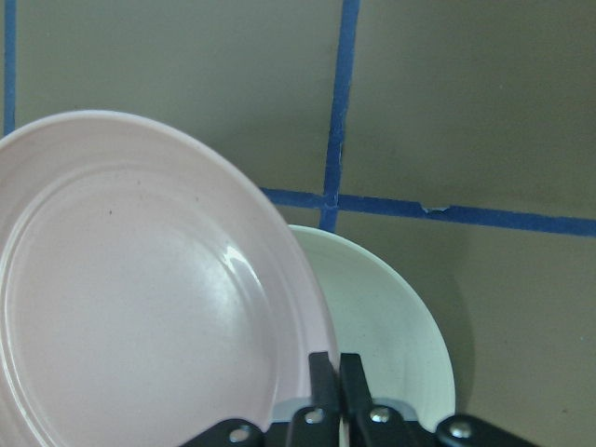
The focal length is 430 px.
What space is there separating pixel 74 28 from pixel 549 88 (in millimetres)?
304

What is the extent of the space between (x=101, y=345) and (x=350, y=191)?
16.1 cm

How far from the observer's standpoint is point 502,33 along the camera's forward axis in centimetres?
23.9

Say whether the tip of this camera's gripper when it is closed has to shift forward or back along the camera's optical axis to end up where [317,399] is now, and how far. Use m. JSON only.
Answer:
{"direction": "back", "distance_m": 0.035}

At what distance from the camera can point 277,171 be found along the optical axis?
27.6 cm

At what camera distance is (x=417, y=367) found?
10.13 inches

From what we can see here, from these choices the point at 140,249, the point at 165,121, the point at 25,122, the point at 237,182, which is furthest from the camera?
the point at 25,122

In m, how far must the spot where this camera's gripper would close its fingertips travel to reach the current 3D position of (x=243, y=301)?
0.054

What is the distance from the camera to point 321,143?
0.879ft

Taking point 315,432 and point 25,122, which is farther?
point 25,122

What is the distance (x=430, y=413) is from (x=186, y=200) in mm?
187

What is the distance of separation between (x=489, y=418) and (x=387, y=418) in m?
0.190

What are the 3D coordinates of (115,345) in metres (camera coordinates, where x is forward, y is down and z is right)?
(0.209, 0.058, -0.089)

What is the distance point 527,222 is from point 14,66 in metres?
0.360

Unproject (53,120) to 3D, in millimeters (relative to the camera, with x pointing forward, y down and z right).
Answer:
(173, -42, -99)

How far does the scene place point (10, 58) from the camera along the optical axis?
0.310 meters

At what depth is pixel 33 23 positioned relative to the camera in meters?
0.303

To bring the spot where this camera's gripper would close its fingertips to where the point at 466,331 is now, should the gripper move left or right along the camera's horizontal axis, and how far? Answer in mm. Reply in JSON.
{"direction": "right", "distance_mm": 88}

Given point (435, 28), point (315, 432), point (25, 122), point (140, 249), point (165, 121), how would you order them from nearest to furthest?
point (315, 432), point (140, 249), point (435, 28), point (165, 121), point (25, 122)

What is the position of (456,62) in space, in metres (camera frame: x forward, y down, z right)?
(0.246, -0.093, 0.089)

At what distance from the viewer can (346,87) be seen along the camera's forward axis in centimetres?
26.1

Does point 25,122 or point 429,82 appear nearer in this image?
point 429,82

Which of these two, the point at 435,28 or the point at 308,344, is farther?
the point at 435,28

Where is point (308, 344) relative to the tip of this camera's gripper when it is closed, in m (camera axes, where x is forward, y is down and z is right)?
(0.014, -0.010, -0.009)

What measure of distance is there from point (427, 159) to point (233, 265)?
0.136 metres

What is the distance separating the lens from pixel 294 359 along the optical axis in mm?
183

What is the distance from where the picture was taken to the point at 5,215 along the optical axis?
0.205 meters
